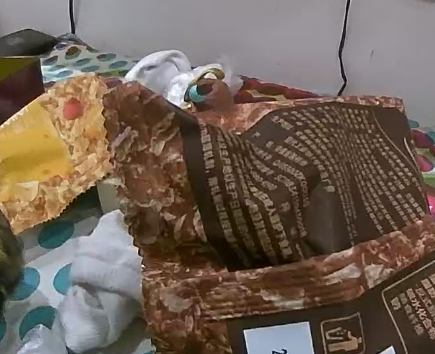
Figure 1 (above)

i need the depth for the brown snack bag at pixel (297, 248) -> 3 inches
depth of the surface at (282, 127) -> 4 inches
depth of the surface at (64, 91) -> 11 inches
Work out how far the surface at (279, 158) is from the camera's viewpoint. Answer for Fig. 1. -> 4 inches
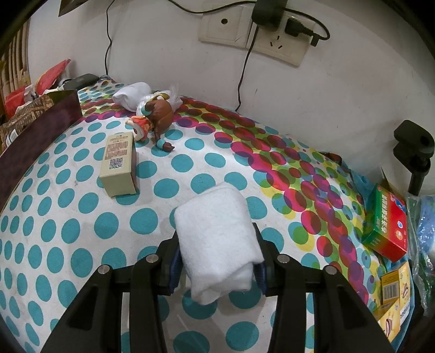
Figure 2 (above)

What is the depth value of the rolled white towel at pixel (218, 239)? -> 3 inches
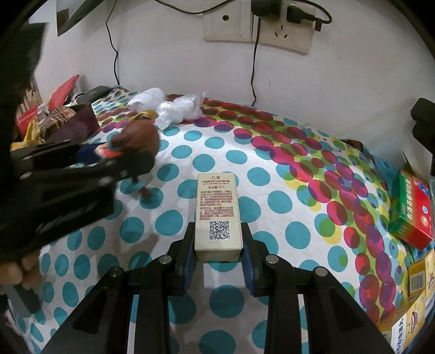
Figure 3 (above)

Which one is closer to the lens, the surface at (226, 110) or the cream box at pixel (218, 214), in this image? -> The cream box at pixel (218, 214)
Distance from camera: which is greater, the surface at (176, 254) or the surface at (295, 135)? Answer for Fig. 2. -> The surface at (295, 135)
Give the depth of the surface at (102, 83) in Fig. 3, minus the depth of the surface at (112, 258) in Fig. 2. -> 12 inches
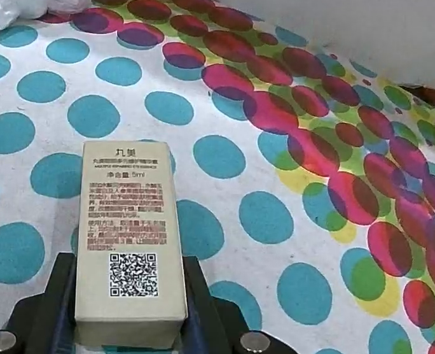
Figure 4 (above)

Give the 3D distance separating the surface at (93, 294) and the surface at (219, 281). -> 2 inches
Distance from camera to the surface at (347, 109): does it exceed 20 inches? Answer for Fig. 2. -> No
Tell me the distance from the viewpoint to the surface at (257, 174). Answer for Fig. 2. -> 7 inches
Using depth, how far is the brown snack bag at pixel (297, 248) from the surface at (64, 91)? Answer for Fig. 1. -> 9 inches
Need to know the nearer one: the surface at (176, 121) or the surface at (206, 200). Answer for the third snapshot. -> The surface at (206, 200)
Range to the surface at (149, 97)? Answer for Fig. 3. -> 9 inches
